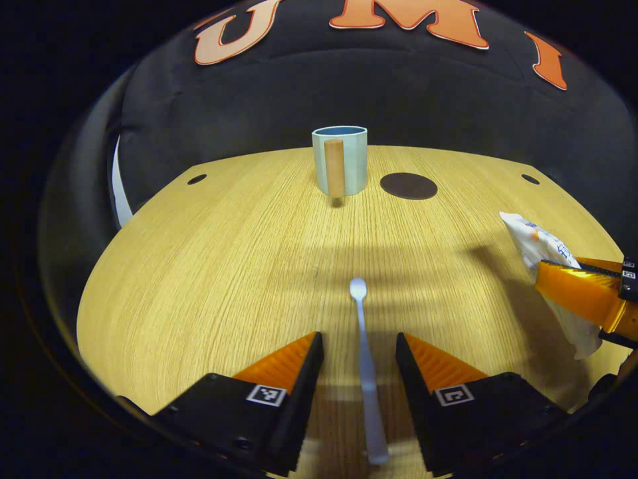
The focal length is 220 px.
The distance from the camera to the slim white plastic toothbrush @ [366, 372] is 12 cm.
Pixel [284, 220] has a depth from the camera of 27 cm.
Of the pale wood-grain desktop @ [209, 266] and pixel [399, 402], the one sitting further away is the pale wood-grain desktop @ [209, 266].
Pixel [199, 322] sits 17 cm from the camera.
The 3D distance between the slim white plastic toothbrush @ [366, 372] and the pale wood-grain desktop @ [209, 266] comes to 20 cm.
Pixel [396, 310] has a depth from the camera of 16 cm.
